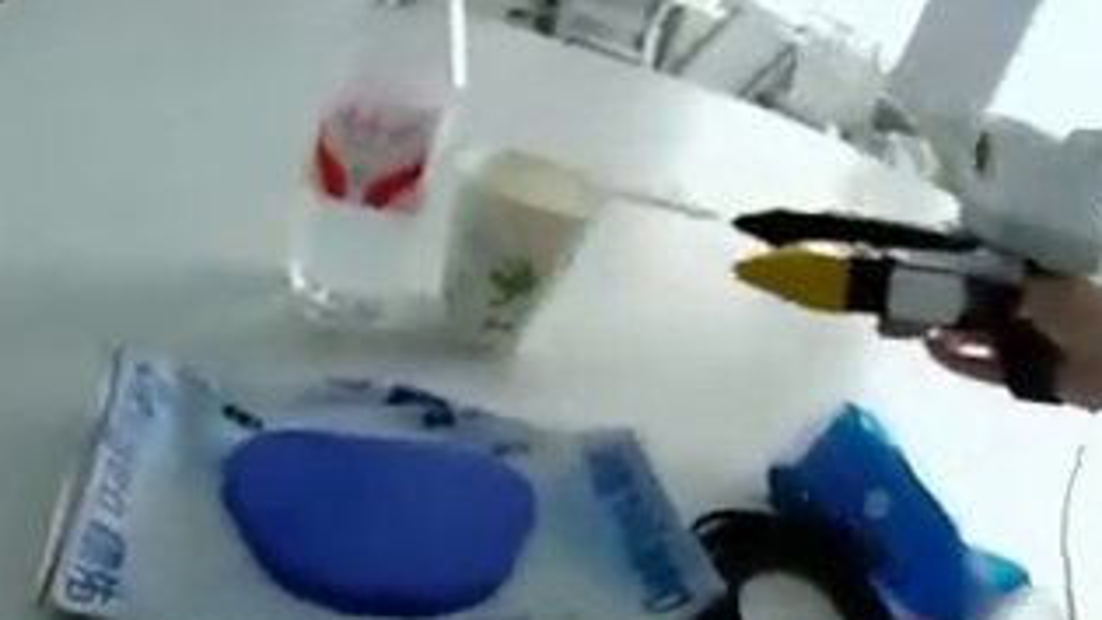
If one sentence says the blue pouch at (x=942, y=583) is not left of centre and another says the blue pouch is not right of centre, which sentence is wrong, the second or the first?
the second
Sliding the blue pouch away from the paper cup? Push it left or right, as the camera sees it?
right
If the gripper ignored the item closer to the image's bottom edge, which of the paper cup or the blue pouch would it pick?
the paper cup
